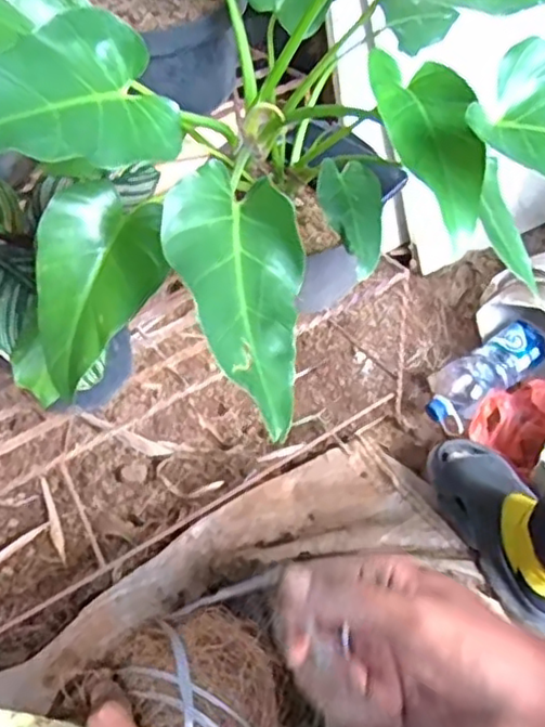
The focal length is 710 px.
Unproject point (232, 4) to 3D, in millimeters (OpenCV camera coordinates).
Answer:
(-40, -367, 718)

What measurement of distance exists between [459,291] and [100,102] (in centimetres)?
97.7

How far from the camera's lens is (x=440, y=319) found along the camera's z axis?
131.5 cm

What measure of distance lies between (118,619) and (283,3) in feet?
2.448

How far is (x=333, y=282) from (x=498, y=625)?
1.810ft

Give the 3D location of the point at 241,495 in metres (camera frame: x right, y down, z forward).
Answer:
(-0.044, 0.187, 1.031)

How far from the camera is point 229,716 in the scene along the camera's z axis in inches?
14.77

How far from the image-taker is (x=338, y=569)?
323 mm

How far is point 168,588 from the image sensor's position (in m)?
0.972

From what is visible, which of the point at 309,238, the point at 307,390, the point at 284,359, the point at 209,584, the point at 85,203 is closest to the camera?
the point at 284,359

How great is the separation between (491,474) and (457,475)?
0.047m

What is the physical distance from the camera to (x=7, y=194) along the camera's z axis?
0.705 m

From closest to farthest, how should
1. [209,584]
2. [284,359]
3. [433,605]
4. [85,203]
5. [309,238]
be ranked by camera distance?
[433,605] < [284,359] < [85,203] < [309,238] < [209,584]

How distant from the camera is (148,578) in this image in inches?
38.39

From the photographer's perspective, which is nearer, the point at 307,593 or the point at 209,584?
the point at 307,593

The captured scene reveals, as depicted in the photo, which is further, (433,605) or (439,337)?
(439,337)

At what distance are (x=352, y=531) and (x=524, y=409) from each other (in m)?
0.340

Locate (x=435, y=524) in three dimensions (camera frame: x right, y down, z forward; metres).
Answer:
(0.229, 0.225, 1.003)

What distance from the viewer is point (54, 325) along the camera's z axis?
0.584 meters

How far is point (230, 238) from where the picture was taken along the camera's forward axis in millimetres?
535

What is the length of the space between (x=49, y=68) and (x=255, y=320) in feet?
0.697

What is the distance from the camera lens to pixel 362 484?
1.056m
